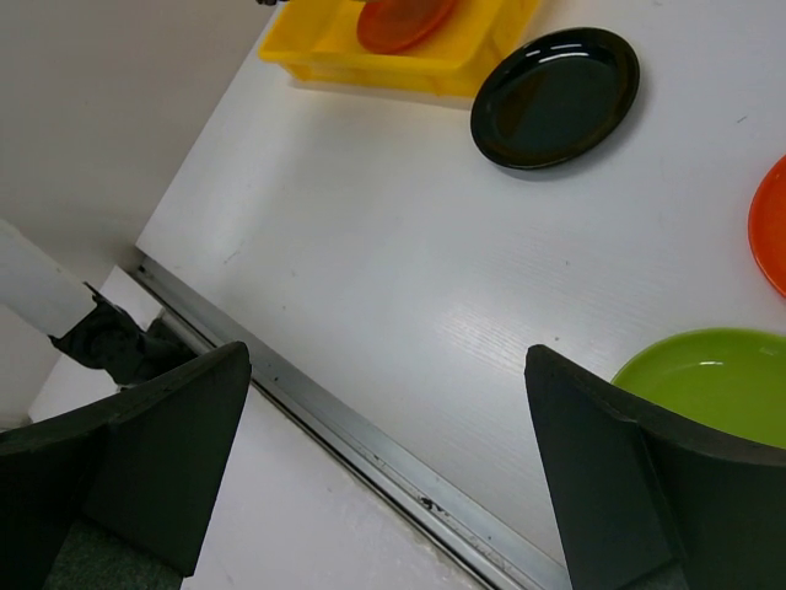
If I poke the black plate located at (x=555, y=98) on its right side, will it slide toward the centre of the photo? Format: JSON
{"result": "yes"}
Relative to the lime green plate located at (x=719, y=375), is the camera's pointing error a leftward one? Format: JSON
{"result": "yes"}
